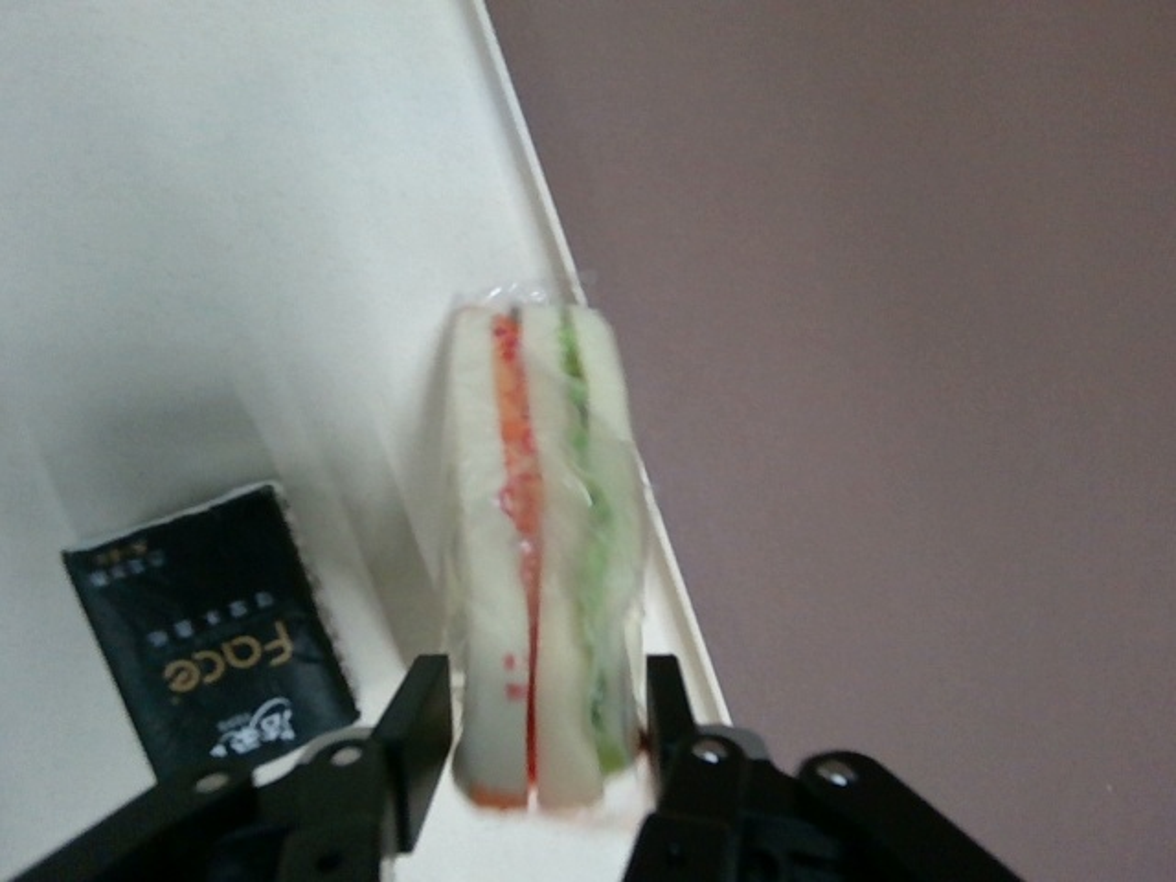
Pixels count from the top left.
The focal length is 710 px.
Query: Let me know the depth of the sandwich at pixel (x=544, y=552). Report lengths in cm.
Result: About 16.6 cm.
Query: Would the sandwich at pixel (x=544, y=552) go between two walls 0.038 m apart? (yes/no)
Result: No.
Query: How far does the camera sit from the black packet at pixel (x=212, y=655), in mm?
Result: Estimated at 191 mm.
